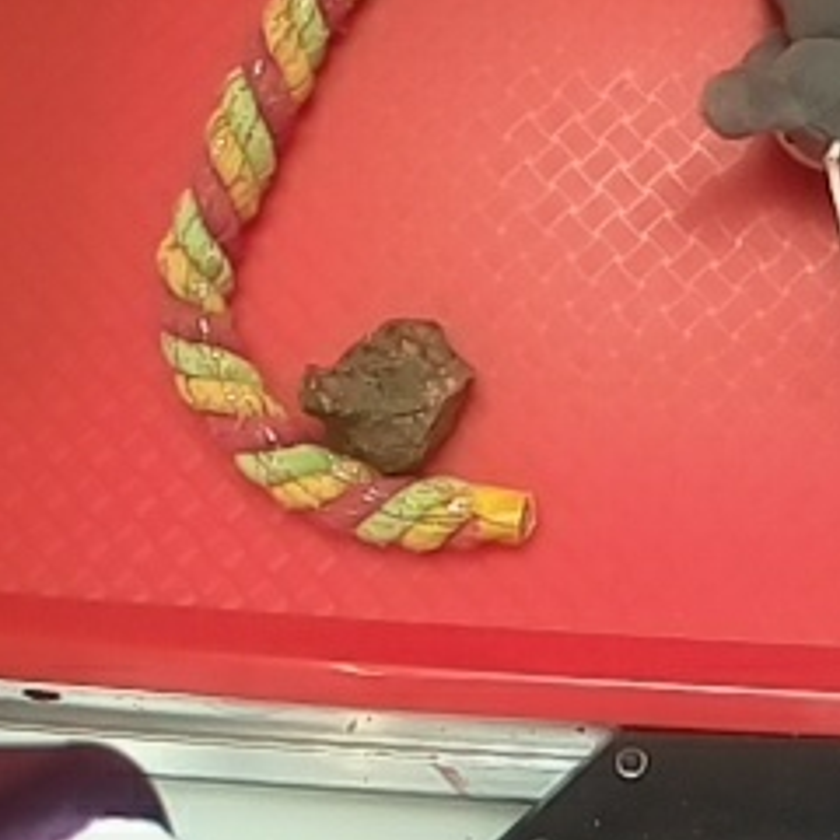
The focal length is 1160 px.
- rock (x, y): (390, 393)
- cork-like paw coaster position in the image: no cork-like paw coaster in this image
